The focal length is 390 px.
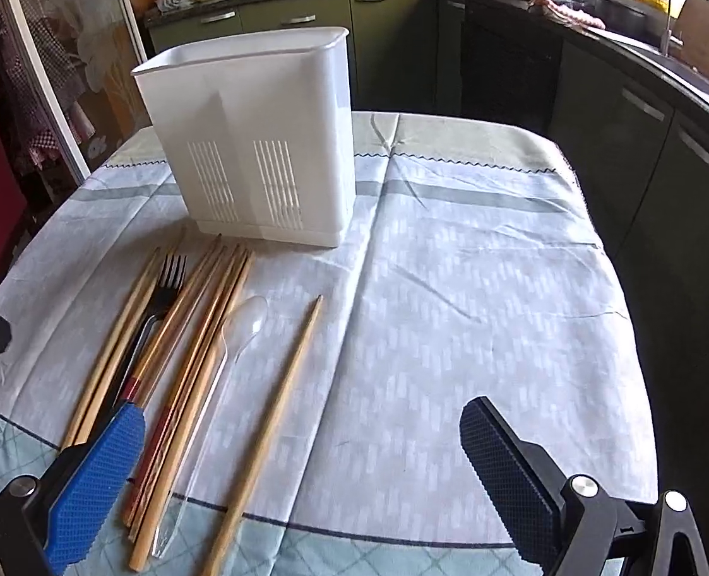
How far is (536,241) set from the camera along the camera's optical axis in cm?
30.5

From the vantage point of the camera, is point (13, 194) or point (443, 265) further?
point (13, 194)

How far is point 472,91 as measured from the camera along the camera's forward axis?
1.370 metres

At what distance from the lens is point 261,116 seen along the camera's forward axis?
0.220 meters

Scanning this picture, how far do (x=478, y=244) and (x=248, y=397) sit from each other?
0.686 feet

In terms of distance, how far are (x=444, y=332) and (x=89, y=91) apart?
48.53 inches

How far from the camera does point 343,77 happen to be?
0.728ft

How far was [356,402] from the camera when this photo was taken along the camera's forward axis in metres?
0.220

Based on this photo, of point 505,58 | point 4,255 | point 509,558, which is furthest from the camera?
point 505,58

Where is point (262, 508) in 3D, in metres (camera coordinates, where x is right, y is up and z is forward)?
(-0.046, -0.118, 0.179)

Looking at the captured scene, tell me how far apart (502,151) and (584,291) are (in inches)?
8.05

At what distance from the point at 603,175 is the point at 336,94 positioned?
0.877 m

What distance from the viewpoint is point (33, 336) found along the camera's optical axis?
253 mm

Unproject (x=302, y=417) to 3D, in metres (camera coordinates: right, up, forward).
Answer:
(-0.029, -0.075, 0.215)

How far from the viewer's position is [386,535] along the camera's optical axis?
0.556 ft

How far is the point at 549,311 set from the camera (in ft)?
0.850

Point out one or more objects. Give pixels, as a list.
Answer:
- clear plastic spoon (211,405)

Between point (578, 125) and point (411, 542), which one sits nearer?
point (411, 542)
